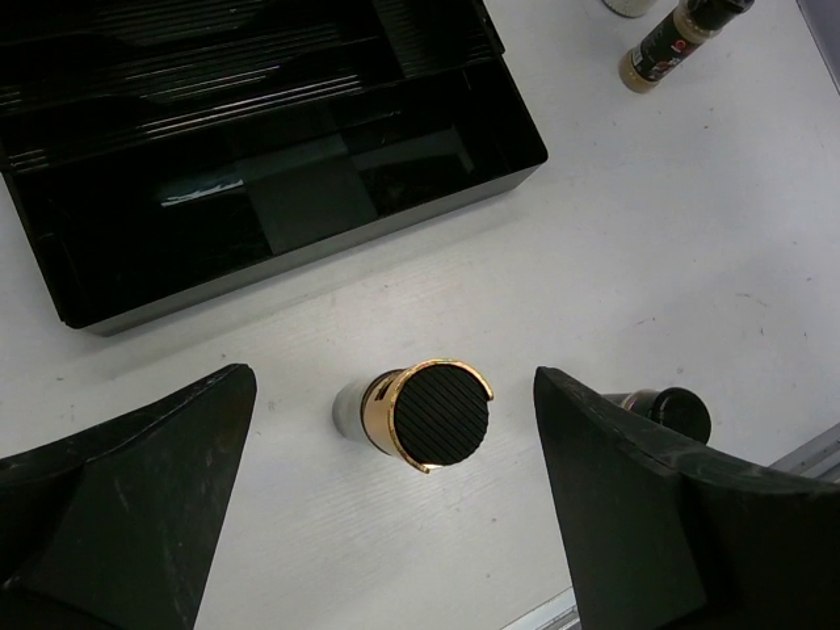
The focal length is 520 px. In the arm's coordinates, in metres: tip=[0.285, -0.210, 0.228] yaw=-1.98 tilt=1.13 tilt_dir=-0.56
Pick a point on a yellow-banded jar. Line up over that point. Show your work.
Yellow-banded jar: at (427, 418)
Where the gripper would land: (312, 410)
Offset right in the picture ≈ 0.024 m
Offset up in the picture ≈ -0.010 m
Picture right, in the arm's axes = (cos(yaw), sin(yaw)) = (cos(-1.98), sin(-1.98)) = (-0.398, -0.917)
Picture up, in the arm's axes = (-sin(yaw), cos(yaw)) = (0.917, -0.398)
Move = offset right × picture right + offset up × picture up = 0.024 × (-0.398, -0.917) + (-0.010) × (0.917, -0.398) = (-0.019, -0.018) m
Goal = tip + move = (0.285, -0.210) + (-0.019, -0.018) = (0.266, -0.228) m
Distance to move = √((-0.019)² + (-0.018)²) = 0.026 m
Lined up before the move (within 0.02 m)? 0.026 ≥ 0.02, so no
